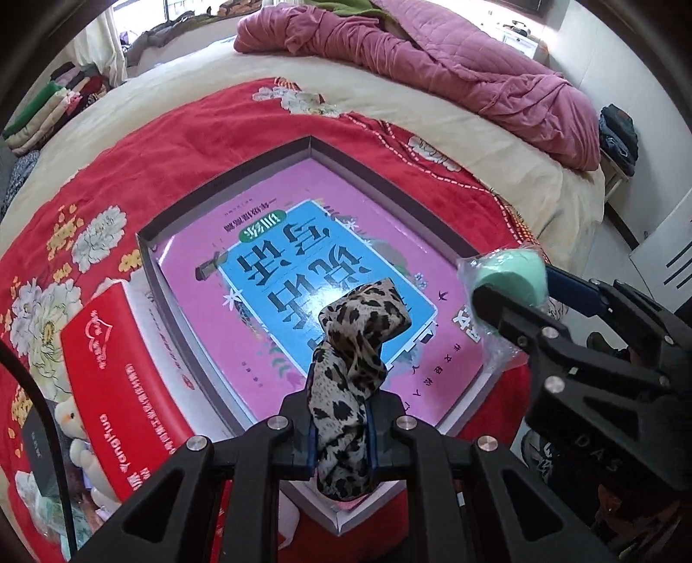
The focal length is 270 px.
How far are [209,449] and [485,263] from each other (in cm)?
13.8

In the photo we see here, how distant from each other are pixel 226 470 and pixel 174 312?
17.2 centimetres

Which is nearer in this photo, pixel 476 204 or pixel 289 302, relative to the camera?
pixel 289 302

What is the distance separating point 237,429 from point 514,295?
0.176 meters

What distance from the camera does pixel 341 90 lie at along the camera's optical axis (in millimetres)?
431

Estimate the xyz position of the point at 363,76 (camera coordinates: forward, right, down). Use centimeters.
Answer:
(49.1, 5.0, -57.4)

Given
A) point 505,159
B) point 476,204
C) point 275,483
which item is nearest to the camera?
point 275,483

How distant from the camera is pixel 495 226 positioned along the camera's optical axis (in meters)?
0.268

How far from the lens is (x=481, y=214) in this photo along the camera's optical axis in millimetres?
275

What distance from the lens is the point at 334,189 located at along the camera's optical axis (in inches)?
10.52

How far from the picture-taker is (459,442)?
0.226 feet

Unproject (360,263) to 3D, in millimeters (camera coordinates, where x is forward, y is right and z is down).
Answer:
(227, 15, -34)

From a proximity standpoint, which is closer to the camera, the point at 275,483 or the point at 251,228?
the point at 275,483

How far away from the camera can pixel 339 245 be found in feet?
0.770

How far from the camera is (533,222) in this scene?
28.7 cm

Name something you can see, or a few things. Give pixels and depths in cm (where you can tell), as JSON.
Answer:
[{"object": "red floral blanket", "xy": [172, 129], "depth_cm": 32.6}, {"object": "sponge", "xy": [514, 272], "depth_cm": 10.9}, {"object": "shallow grey-rimmed box", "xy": [225, 182], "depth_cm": 24.2}, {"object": "crumpled pink quilt", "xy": [432, 65]}, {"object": "plush toy", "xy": [73, 425]}, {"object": "red carton", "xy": [108, 354]}]

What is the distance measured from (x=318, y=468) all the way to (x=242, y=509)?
33 mm

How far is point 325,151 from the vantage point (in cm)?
27.1
